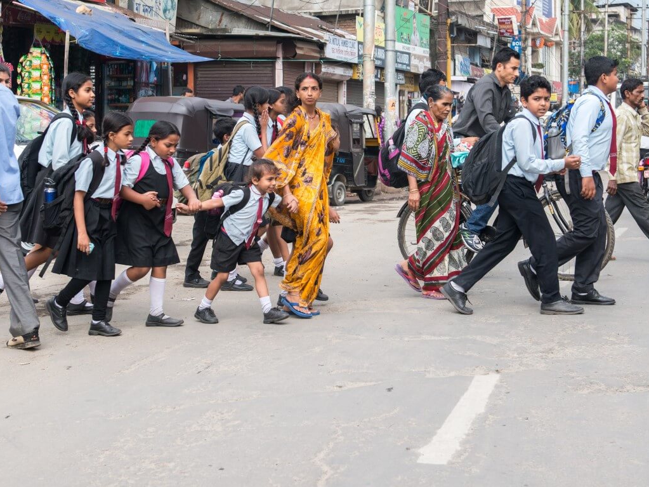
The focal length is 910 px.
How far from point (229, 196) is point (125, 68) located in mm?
13831

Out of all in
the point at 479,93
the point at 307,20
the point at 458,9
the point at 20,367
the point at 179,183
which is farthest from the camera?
the point at 458,9

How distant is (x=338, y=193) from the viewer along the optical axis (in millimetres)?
16593

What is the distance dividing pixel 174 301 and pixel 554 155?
3280mm

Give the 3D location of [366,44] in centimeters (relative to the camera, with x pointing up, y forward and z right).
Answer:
(428, 1953, 90)

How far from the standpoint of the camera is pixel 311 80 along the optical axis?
22.1 ft

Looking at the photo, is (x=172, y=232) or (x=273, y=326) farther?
(x=172, y=232)

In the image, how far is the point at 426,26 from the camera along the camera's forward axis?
33.2m

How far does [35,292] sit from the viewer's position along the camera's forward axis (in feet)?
26.2

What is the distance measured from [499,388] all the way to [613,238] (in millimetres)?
3979

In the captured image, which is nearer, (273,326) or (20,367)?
(20,367)

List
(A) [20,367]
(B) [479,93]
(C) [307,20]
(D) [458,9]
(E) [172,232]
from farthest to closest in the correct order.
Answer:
1. (D) [458,9]
2. (C) [307,20]
3. (E) [172,232]
4. (B) [479,93]
5. (A) [20,367]

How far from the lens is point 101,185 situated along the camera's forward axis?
6021mm

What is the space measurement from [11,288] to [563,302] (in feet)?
12.8

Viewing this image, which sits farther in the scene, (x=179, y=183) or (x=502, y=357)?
(x=179, y=183)

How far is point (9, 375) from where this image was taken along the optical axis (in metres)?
5.20

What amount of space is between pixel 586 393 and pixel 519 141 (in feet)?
7.95

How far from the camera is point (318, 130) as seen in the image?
6.89m

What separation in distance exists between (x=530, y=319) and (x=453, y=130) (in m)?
2.48

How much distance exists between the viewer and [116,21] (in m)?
16.7

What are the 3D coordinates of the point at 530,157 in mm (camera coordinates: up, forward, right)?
(622, 6541, 1486)

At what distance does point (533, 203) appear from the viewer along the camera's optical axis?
6.70 meters

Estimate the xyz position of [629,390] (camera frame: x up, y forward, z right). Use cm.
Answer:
(-77, 474, 159)
